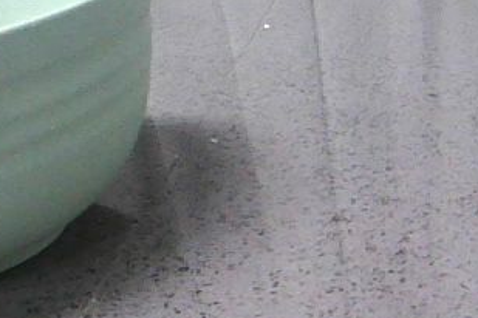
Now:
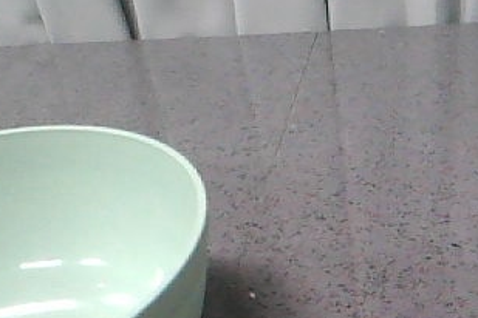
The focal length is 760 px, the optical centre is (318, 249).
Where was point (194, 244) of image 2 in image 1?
out of view
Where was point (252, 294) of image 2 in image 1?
[215, 139]
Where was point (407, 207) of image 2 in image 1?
[383, 73]
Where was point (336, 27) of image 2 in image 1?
out of view
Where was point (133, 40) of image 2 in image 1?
out of view
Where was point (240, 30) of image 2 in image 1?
out of view
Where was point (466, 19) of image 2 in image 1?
out of view
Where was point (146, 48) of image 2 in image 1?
out of view
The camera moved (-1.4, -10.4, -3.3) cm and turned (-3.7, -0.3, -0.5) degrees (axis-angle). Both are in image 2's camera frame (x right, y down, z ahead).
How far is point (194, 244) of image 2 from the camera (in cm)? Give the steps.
Match in image 1: out of view, so can't triangulate
Estimated depth ~ 27.6 cm
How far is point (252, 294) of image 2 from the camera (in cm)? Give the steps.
Match in image 1: (215, 139)
Lens distortion: small
Corrected for the turn = (215, 139) rotated by (3.7, 0.3, 0.5) degrees = (219, 88)
Parallax in y = 88 - 294 = -206 px
Pixels from centre = 88 - 249 = -161 px
Depth = (focal length * move down - pixels from centre * move ahead) / parallax = (760 * (-10.4) - (-161) * (-3.3)) / (-206) = (-7904 - 531.3) / (-206) = -8435.3 / (-206) = 40.9 cm
